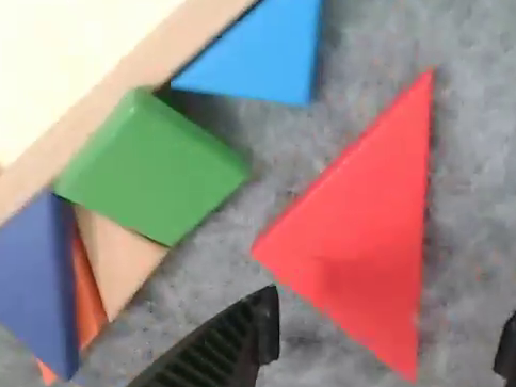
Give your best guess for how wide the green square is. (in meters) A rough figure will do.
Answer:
0.04 m
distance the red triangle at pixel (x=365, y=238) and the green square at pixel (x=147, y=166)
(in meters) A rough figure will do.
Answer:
0.06 m
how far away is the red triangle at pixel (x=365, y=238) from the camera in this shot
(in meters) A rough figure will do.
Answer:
0.14 m
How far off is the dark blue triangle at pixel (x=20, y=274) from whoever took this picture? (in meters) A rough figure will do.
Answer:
0.14 m
